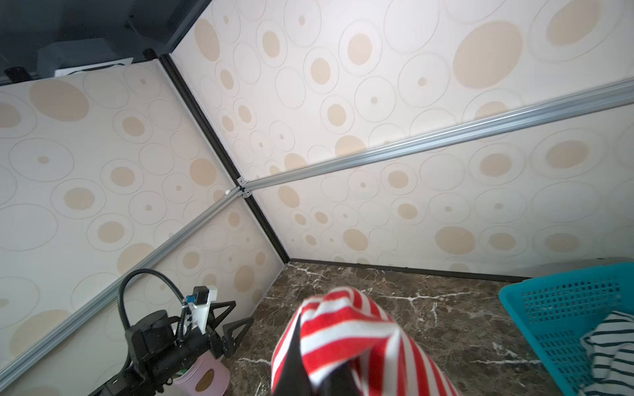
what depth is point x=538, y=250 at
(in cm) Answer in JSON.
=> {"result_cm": 56.9}
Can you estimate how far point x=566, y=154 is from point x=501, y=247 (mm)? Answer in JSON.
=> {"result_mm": 272}
